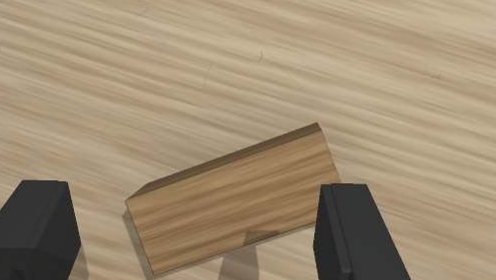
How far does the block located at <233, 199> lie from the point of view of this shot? ~18.9 cm.
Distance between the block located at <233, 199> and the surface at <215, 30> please ~7.9 cm.
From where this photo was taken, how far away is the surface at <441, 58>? ~20.5 cm.
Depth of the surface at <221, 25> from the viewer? ~21.1 cm.
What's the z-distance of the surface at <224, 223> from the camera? ~19.0 cm.
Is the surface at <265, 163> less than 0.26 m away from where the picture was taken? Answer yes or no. Yes.
